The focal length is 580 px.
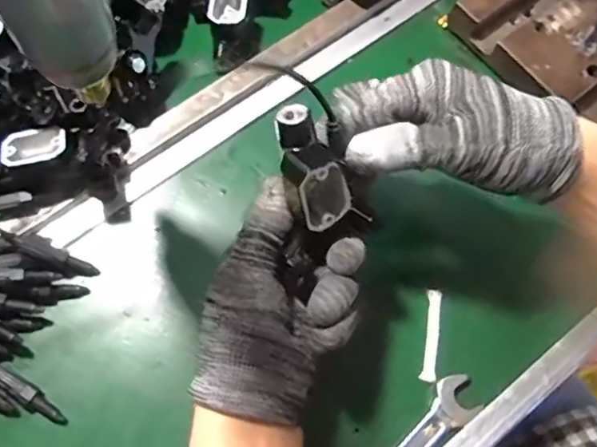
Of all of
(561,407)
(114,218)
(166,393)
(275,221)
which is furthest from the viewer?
(561,407)

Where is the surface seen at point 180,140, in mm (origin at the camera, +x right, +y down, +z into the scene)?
(-85, -60, 414)

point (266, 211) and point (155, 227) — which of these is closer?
point (266, 211)

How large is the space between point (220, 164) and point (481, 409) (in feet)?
0.767

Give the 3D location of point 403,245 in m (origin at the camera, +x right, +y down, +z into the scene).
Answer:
(0.072, 0.015, 0.401)

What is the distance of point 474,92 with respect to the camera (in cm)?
29.3

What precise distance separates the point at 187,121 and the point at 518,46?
9.65 inches

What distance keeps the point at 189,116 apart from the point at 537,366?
28.4 centimetres

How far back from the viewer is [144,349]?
14.23 inches

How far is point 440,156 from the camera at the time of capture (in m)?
0.288

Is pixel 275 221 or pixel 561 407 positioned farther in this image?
pixel 561 407

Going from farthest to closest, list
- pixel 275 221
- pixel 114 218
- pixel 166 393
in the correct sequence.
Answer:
pixel 114 218
pixel 166 393
pixel 275 221

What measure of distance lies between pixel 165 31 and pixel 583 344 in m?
0.363

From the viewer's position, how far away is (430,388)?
365mm

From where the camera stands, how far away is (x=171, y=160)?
16.17 inches

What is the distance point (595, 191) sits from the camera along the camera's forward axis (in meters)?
0.313

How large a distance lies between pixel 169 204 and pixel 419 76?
0.190m

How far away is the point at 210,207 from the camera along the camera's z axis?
15.83 inches

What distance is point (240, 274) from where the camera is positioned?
285 mm

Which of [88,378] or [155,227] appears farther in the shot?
[155,227]

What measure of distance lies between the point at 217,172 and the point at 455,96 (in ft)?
0.592

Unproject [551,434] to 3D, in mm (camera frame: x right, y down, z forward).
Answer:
(183, 153, 434)

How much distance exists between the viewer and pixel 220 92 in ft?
1.383
